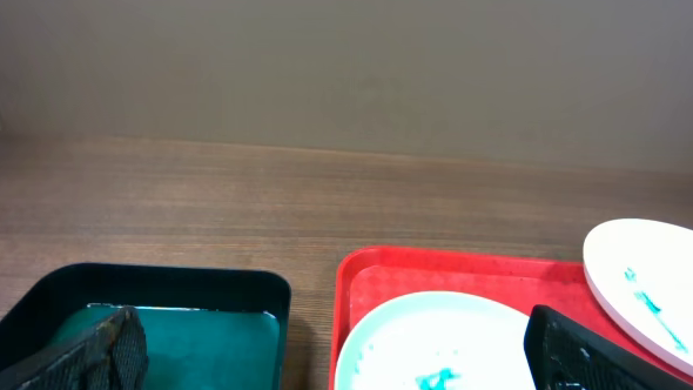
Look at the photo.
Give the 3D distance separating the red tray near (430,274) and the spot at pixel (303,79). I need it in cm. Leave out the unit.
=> 34.7
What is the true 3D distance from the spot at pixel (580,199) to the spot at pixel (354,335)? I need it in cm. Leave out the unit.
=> 43.1
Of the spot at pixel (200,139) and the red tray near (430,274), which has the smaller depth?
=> red tray near (430,274)
